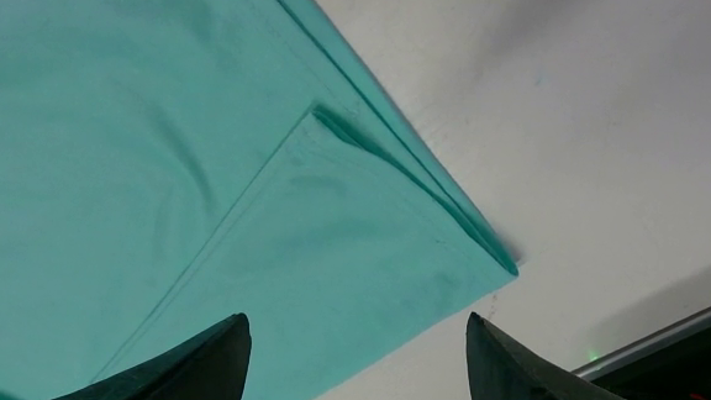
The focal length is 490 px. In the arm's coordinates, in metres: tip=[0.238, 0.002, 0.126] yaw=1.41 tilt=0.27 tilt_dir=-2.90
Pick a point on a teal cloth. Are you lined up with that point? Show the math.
Teal cloth: pixel (191, 159)
Where the gripper would land: (390, 168)
Error right in the picture ≈ -0.102 m
Error up in the picture ≈ 0.001 m
Picture right, in the arm's axes = (cos(yaw), sin(yaw)) = (cos(1.41), sin(1.41)) = (0.160, 0.987)
Picture up, in the arm's axes = (-sin(yaw), cos(yaw)) = (-0.987, 0.160)
Move = error right × picture right + error up × picture up = -0.102 × (0.160, 0.987) + 0.001 × (-0.987, 0.160) = (-0.017, -0.101) m
Target = tip + move = (0.238, 0.002) + (-0.017, -0.101) = (0.221, -0.099) m
Length of the move = √((-0.017)² + (-0.101)²) = 0.102 m
Lined up (within 0.02 m)? 0.102 ≥ 0.02, so no
